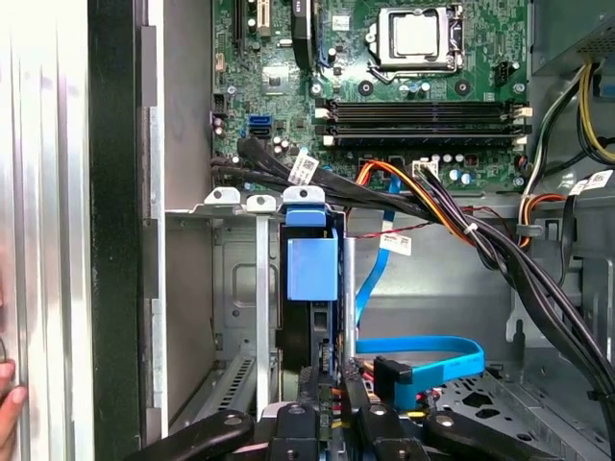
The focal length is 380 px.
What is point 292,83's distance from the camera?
0.297 m

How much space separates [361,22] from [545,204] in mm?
192

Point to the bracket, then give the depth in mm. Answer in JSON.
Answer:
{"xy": [313, 262], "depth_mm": 160}

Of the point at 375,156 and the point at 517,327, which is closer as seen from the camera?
the point at 517,327

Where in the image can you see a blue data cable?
(423, 343)

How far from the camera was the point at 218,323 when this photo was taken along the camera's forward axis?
0.315m

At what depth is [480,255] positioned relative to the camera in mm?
246

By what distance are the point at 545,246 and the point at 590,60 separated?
14.3 cm

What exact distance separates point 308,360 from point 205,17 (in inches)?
10.34

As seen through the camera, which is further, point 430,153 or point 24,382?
point 24,382

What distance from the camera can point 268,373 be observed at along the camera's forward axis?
166mm

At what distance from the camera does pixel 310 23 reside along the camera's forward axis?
233mm

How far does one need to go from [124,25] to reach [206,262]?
18.3 centimetres

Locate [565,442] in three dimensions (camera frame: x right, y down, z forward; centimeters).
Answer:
(13.9, 11.0, 20.1)

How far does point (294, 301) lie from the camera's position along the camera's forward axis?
6.46 inches

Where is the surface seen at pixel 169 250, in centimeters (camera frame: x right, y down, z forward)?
(-7.9, 0.8, 22.0)

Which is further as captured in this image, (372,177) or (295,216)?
(372,177)

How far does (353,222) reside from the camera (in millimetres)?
299

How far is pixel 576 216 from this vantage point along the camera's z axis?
23.4 cm
